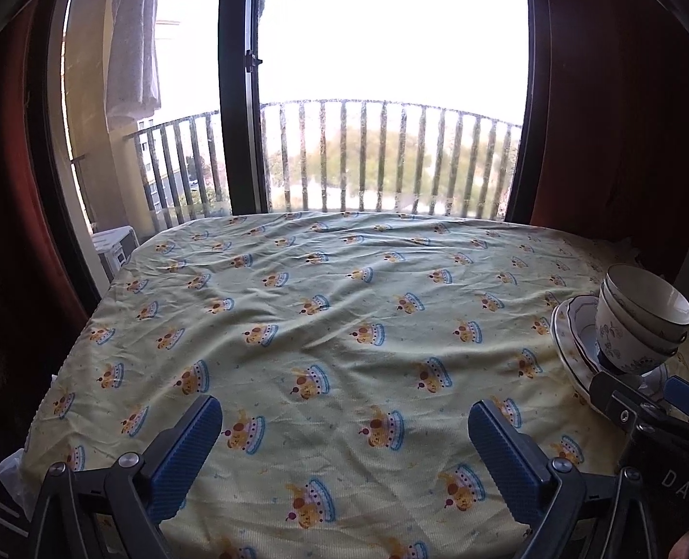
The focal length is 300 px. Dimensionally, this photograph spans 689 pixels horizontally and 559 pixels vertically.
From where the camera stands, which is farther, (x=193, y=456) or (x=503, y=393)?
(x=503, y=393)

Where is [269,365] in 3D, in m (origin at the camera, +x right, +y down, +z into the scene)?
(-0.074, 0.083, 0.277)

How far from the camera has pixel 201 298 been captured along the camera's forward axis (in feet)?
1.202

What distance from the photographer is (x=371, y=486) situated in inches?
7.02

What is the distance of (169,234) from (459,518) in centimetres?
63.2

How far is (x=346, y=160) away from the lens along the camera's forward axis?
29.91 inches

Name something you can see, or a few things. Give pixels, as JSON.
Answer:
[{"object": "bowls", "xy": [640, 321]}]

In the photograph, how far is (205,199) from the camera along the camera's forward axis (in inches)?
86.63

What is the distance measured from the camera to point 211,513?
149 millimetres

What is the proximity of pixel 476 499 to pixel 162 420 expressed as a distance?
274 mm

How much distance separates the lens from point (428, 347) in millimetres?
300

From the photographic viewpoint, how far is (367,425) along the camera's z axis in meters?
0.223

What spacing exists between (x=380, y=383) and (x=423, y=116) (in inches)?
27.66

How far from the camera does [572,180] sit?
550mm

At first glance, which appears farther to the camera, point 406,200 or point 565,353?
point 406,200

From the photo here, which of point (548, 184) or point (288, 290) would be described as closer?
point (288, 290)

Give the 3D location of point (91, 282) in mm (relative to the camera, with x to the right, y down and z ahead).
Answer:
(-1047, -25, 905)

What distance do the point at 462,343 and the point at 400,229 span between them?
29.9cm
